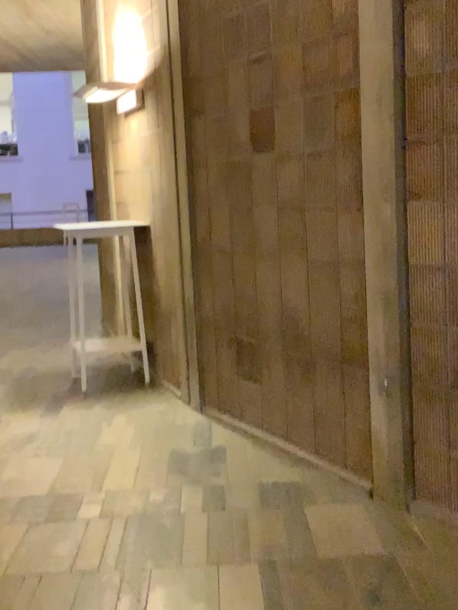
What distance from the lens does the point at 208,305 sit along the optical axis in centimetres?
496

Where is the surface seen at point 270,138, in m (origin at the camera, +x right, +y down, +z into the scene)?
(0.21, -0.84, 4.14)

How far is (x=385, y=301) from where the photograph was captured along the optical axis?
3.47m

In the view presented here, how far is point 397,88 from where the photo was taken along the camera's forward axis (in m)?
3.31

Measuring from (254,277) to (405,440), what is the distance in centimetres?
131

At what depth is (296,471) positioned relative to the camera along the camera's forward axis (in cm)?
420

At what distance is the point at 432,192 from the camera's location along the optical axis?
3.22 m

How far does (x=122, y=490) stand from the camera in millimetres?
4018

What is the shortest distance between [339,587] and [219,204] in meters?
2.35

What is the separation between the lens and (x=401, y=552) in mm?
3227

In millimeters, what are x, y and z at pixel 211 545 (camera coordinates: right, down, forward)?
(-69, 964, 3363)

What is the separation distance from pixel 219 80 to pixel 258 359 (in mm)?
1552

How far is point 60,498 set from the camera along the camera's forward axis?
155 inches

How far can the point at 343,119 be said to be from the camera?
142 inches

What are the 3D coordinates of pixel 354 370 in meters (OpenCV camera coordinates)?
(0.57, 0.30, 3.74)
